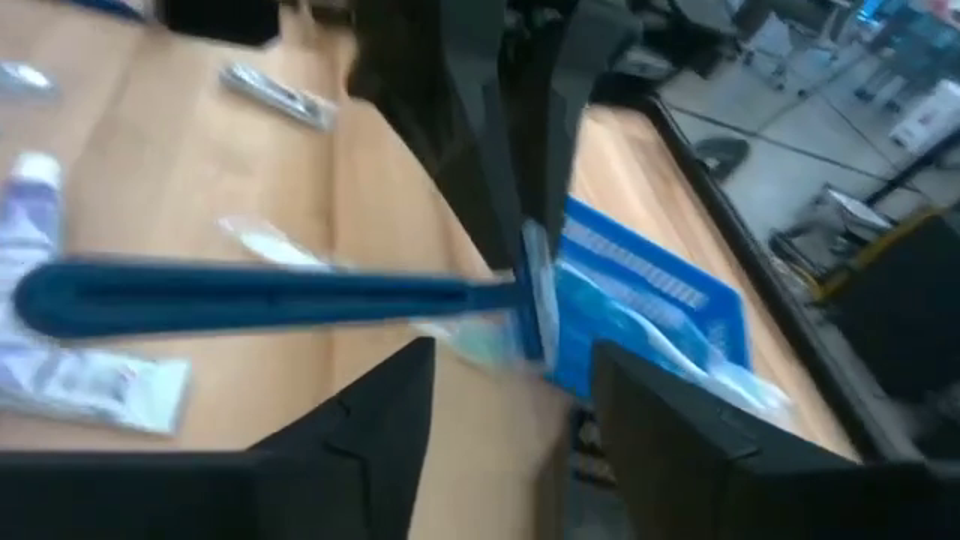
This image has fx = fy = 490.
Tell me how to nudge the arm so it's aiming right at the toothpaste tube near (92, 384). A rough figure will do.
left 162mm, down 53mm

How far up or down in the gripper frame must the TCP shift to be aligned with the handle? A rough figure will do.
up 31mm

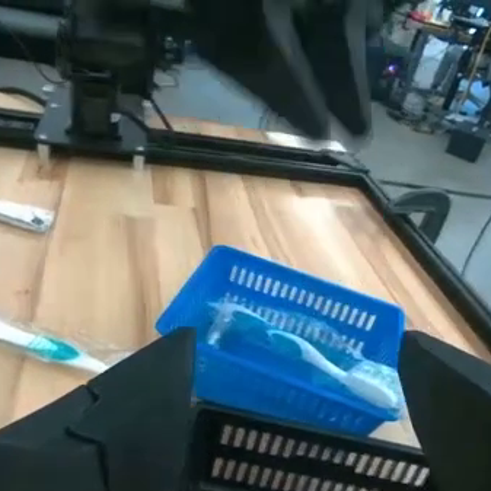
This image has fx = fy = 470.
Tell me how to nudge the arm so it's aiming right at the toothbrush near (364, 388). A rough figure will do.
right 48mm, down 106mm

